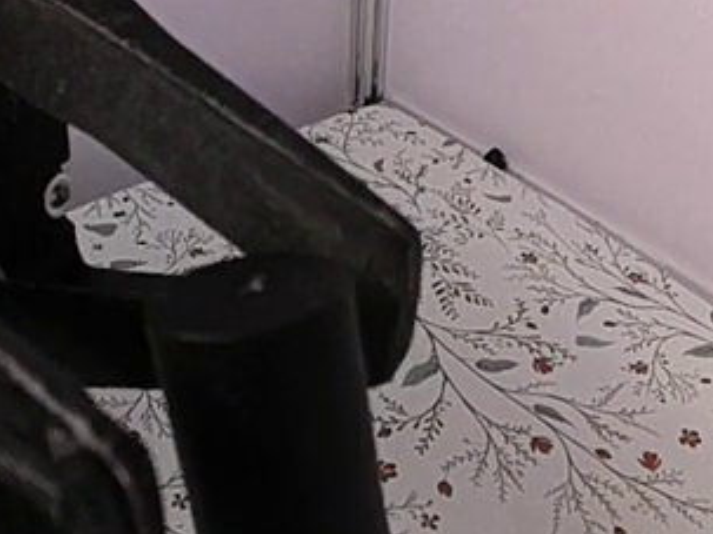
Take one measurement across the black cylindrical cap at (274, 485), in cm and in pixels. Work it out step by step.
True span ≈ 1.3 cm
Edge pixels: (188, 498), (377, 470)
Span in pixels = √((377 - 188)² + (498 - 470)²) = 191 px
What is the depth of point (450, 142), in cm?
79.3
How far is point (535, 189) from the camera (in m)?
0.766
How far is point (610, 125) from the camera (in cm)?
65.8
